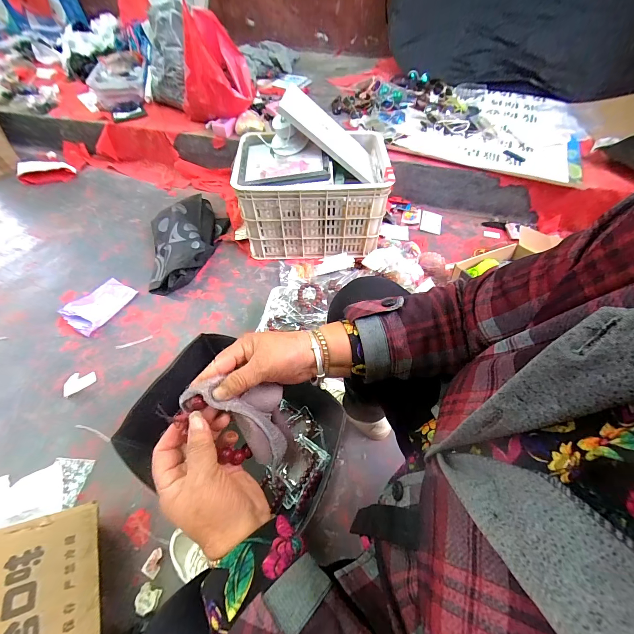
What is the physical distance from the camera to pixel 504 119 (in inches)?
53.32

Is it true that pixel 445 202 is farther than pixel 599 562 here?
Yes

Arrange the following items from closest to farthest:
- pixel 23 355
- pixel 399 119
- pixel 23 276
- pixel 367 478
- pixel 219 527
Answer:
pixel 219 527
pixel 367 478
pixel 23 355
pixel 23 276
pixel 399 119

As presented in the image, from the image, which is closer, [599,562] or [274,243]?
[599,562]

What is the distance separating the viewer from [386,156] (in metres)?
1.216

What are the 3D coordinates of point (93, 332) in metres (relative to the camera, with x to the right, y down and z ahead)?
(-0.727, 0.050, 0.943)

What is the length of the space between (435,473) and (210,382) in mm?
213

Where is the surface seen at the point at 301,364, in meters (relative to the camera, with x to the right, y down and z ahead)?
(-0.016, 0.049, 0.303)

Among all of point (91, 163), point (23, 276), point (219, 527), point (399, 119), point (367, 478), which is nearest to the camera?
point (219, 527)

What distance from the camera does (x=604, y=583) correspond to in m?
0.115

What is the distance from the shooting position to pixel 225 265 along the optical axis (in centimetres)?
111.7

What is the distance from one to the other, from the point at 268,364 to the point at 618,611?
0.249 metres

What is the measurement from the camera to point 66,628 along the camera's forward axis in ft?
1.485

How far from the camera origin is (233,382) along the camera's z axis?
0.934ft

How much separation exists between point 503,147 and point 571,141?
0.949 ft

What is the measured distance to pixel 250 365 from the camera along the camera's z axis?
0.954ft

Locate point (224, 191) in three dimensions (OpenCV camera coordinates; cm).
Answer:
(-44.6, -60.5, 139.9)

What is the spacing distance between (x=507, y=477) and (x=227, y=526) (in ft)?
0.656

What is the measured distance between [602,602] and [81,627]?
0.706 metres

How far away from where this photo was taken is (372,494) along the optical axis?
69.1 centimetres

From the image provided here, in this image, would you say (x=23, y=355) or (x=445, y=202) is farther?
(x=445, y=202)

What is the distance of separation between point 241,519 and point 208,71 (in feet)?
5.191

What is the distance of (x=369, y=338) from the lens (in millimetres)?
317
